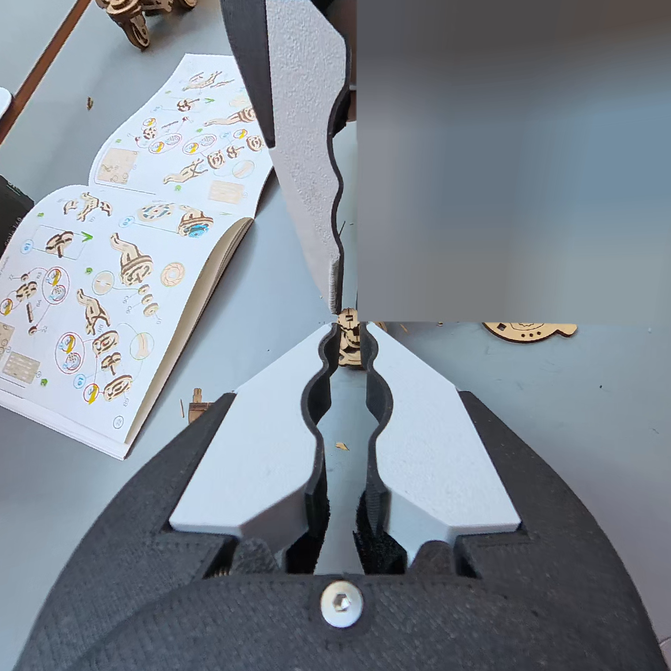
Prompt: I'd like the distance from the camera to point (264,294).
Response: 20.5 cm

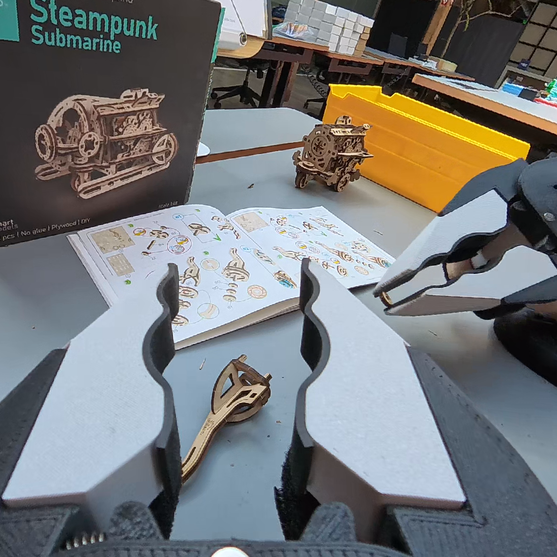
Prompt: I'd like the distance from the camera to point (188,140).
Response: 35.0 cm

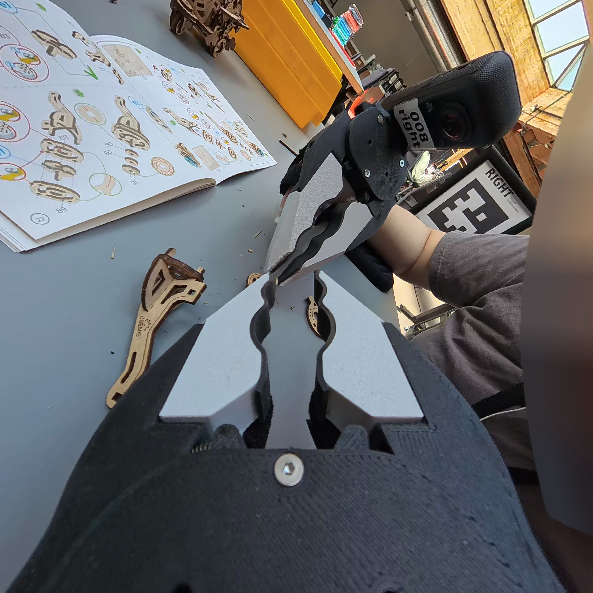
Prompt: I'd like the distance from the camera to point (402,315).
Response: 266.4 cm

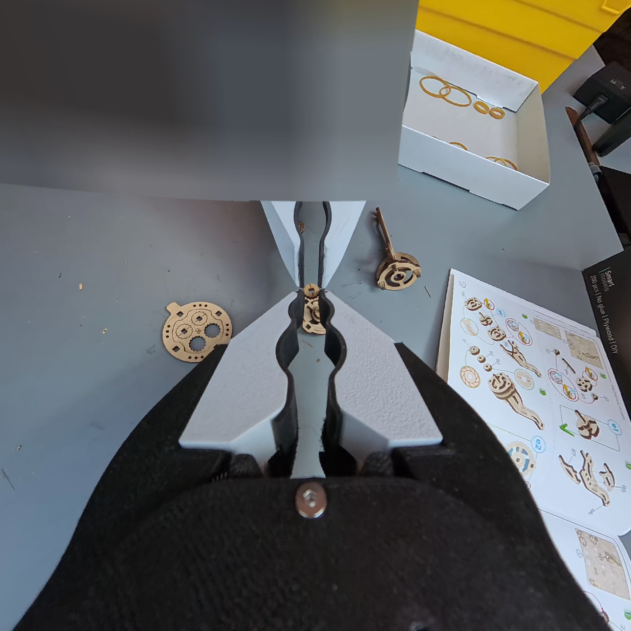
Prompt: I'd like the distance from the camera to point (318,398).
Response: 17.1 cm

